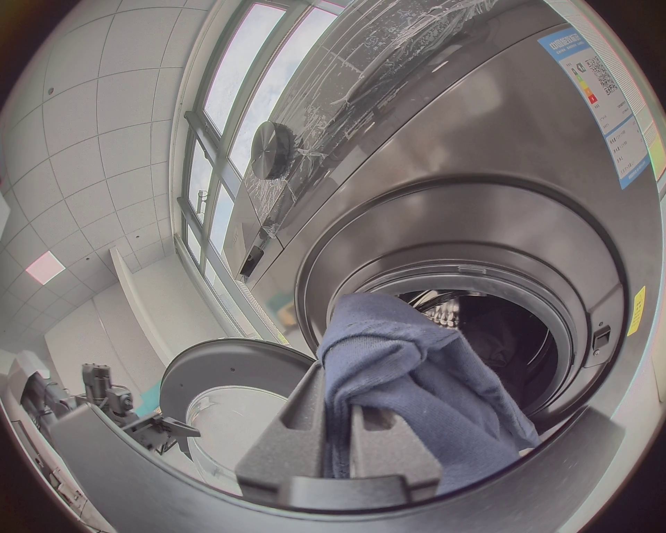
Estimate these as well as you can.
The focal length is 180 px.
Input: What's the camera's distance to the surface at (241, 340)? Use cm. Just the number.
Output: 28.7
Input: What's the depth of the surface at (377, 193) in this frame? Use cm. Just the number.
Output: 13.1
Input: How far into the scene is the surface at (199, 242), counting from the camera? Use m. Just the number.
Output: 2.340
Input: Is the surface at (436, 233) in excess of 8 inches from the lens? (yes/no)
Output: no
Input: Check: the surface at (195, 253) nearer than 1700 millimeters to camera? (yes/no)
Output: no
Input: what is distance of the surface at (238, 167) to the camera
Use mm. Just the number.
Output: 1374
